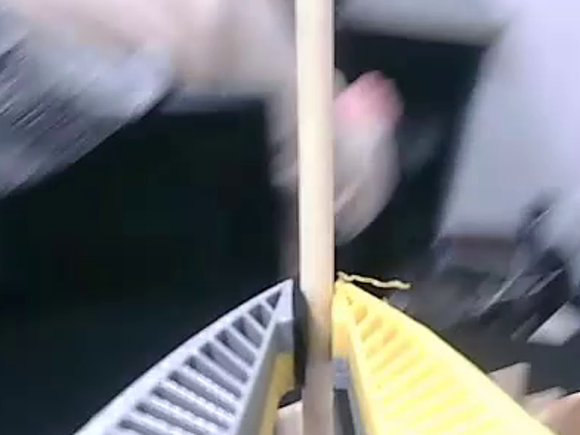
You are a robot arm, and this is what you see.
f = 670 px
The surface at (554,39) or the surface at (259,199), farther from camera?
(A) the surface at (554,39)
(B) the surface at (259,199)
(A) the surface at (554,39)
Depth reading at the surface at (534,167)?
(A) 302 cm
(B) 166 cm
(B) 166 cm
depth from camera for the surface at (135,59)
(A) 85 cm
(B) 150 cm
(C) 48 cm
(C) 48 cm
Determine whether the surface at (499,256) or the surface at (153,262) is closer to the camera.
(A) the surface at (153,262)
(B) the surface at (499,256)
(A) the surface at (153,262)
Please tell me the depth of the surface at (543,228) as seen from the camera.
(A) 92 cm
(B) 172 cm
(B) 172 cm
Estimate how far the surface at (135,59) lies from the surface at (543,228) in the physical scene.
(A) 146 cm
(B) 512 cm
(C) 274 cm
(A) 146 cm
